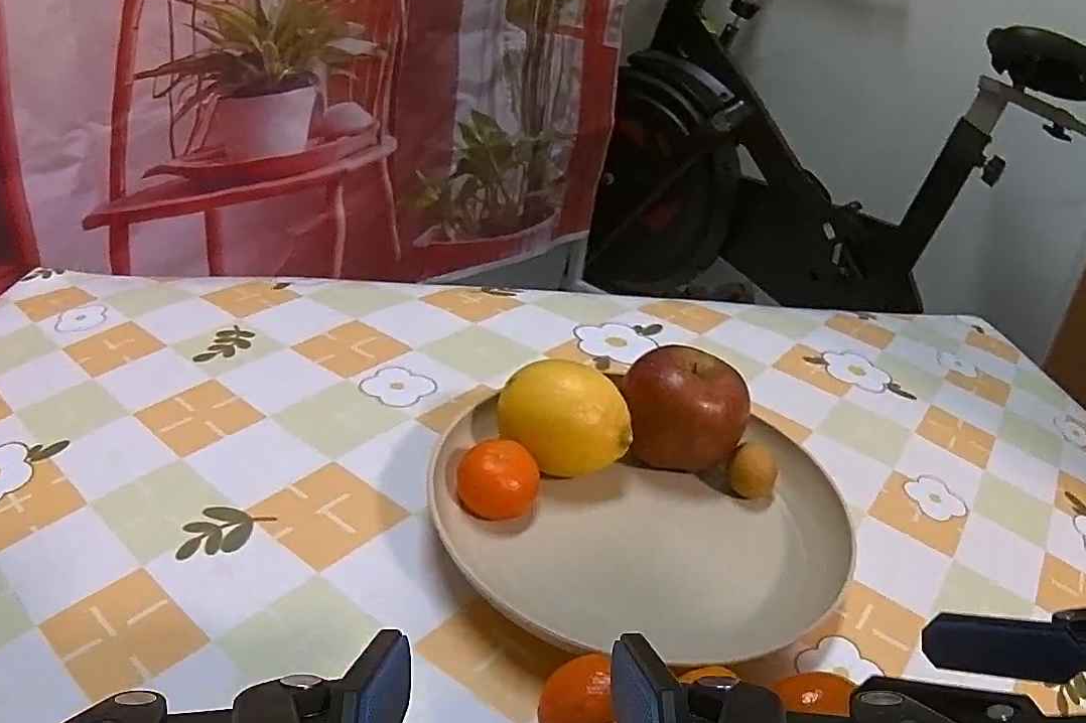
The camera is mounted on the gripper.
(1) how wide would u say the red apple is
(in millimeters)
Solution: 64 millimeters
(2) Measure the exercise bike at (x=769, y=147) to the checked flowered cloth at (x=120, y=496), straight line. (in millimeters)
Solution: 1252 millimeters
